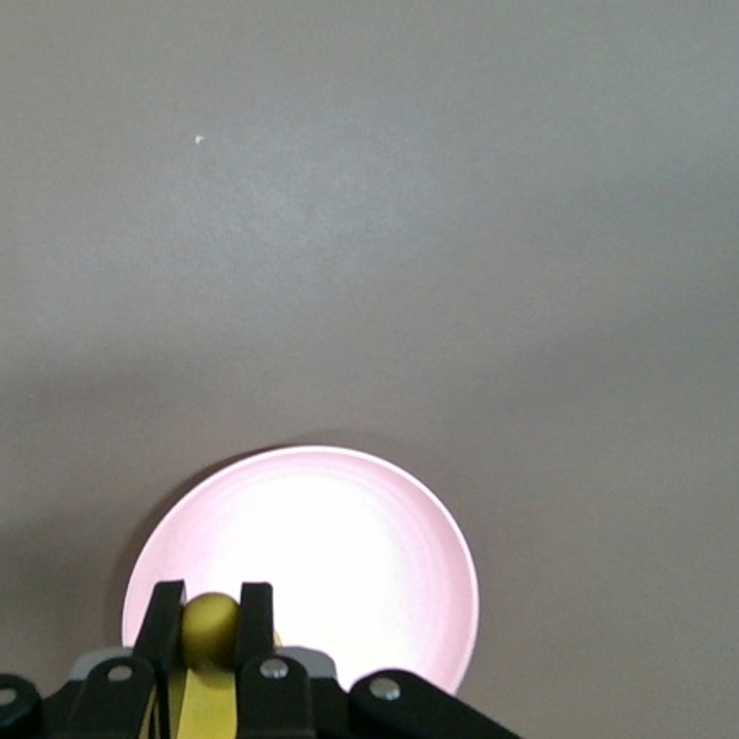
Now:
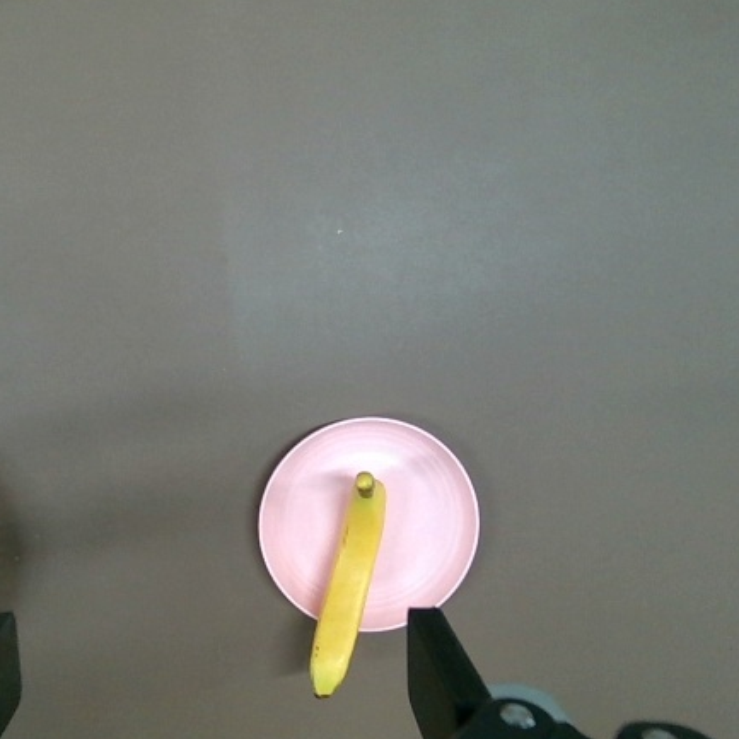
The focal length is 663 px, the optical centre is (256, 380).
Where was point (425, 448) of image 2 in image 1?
[384, 483]
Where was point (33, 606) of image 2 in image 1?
out of view
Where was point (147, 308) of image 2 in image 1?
out of view
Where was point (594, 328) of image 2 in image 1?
[615, 259]
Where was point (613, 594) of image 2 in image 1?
[675, 652]
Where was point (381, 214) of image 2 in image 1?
[266, 104]
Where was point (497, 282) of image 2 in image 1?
[464, 201]
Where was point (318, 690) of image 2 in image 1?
out of view
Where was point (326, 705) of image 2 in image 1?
out of view
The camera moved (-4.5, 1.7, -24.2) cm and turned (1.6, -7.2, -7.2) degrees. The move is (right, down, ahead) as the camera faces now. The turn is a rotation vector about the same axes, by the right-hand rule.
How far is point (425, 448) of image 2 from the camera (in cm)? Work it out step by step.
Match in image 1: (384, 483)
Lens distortion: small
With the camera's turn undone = (384, 483) rotated by (-1.6, 7.2, 7.2) degrees = (458, 527)
Disparity in y = 527 - 448 = 79 px
Pixels from centre = 527 - 380 = 147 px
Depth = (focal length * move down - pixels from centre * move ahead) / disparity = (663 * 1.7 - 147 * (-24.2)) / 79 = (1127.1 - (-3557.4)) / 79 = 4684.5 / 79 = 59.3 cm
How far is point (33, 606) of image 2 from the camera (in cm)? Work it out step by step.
Match in image 1: out of view, so can't triangulate
Depth ≈ 62.4 cm
